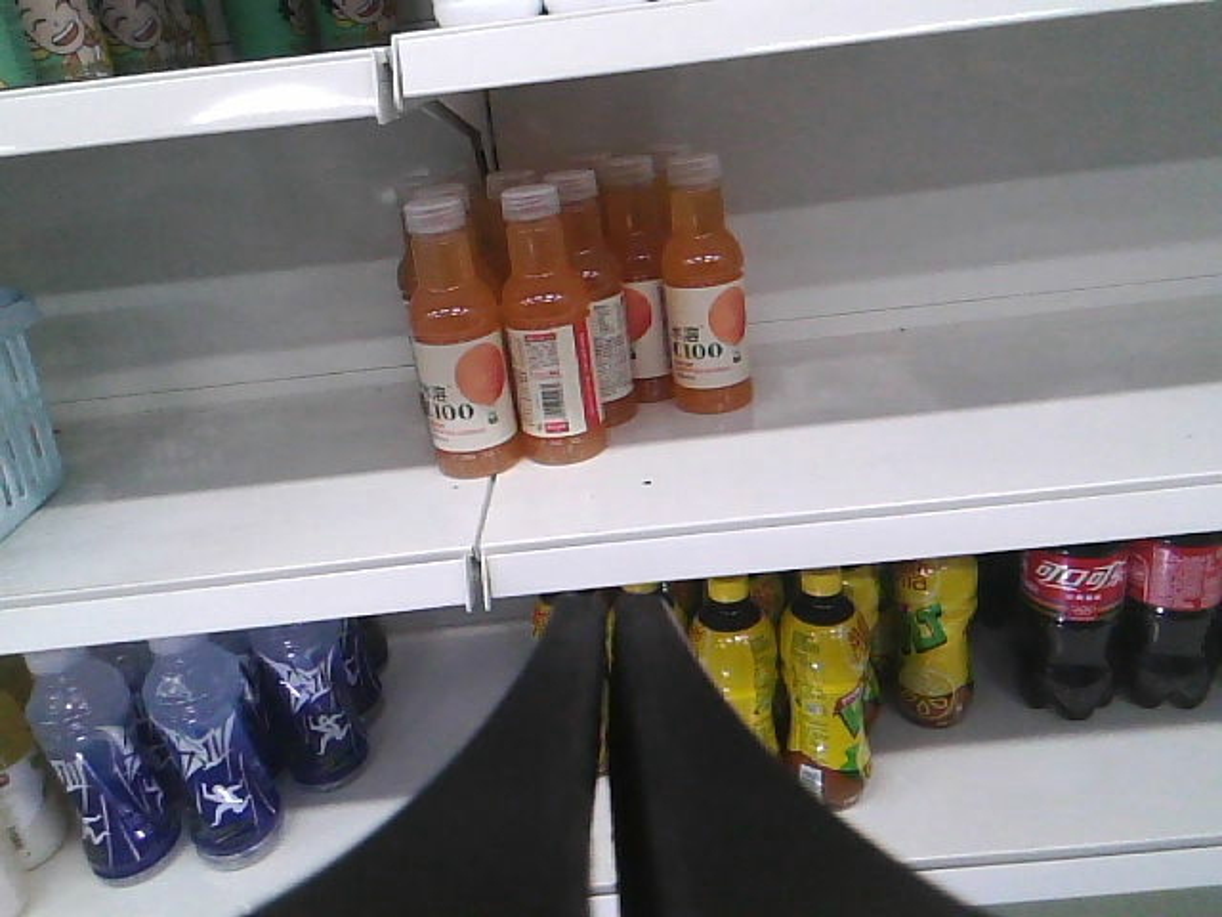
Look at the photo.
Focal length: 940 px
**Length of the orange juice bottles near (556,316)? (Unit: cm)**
19.9 cm

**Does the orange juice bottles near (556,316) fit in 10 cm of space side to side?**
yes

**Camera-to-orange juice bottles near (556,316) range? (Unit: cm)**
65.6 cm

